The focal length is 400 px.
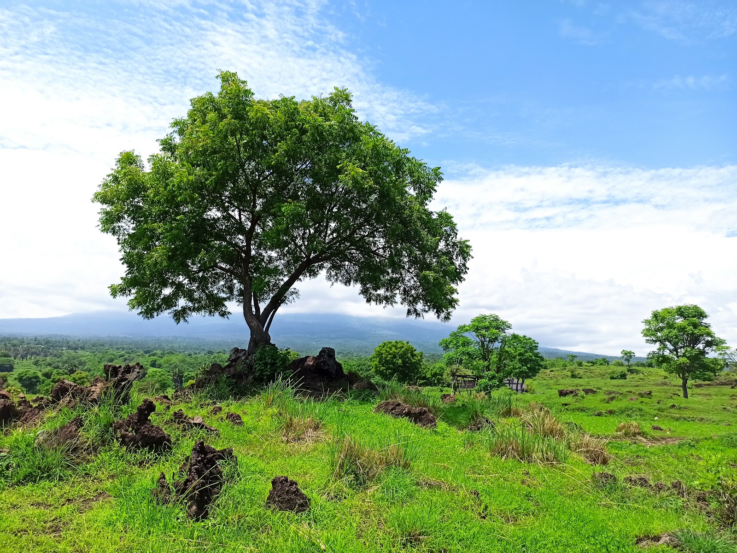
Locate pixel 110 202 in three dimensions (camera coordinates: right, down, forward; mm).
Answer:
(-12055, -3463, 18672)

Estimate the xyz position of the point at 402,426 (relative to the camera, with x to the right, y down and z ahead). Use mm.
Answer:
(913, 3996, 10641)

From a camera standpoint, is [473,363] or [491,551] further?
[473,363]

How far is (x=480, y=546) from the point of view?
4926 mm

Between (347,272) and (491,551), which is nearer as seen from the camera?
(491,551)

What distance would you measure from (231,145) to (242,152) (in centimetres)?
53

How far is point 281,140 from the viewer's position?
16.8 metres

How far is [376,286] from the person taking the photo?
19922 millimetres

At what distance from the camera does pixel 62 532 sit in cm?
479

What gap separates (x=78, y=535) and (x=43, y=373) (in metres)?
72.1

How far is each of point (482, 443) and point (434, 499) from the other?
3822 mm

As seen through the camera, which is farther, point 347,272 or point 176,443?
point 347,272

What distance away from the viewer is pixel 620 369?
49719 millimetres

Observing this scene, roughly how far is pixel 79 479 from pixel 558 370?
54.8 meters

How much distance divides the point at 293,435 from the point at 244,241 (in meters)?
12.8

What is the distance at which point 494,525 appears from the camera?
5430 millimetres

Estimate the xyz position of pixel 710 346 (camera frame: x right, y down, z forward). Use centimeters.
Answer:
(2881, 594, 3369)

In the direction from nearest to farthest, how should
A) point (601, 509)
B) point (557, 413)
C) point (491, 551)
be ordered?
point (491, 551) → point (601, 509) → point (557, 413)

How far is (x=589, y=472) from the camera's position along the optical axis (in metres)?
7.88

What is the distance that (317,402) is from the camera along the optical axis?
1252 cm

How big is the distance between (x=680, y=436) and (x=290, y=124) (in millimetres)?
19353

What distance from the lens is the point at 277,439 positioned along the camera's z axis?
28.6ft

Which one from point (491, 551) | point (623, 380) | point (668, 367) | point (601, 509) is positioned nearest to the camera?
point (491, 551)
